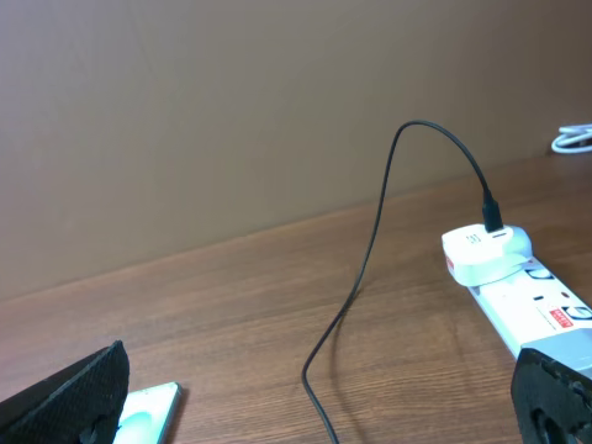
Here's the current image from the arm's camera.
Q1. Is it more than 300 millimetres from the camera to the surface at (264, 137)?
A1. Yes.

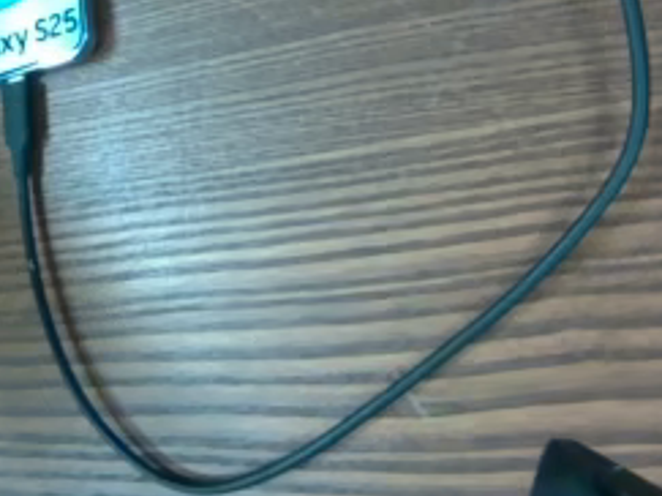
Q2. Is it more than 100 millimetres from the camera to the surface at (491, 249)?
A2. Yes.

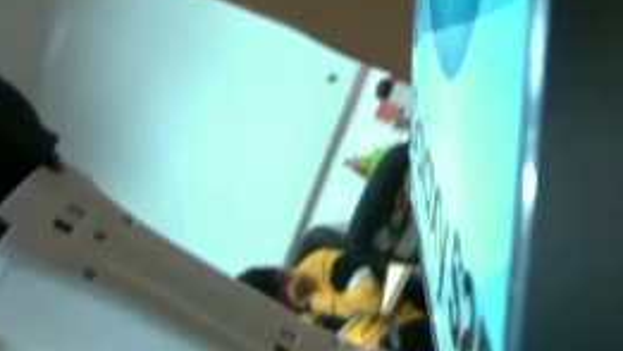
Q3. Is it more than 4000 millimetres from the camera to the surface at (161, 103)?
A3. No.

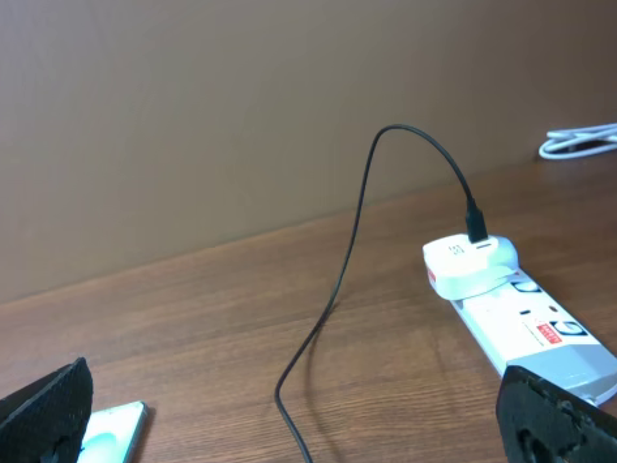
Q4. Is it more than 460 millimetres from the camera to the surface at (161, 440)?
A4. No.

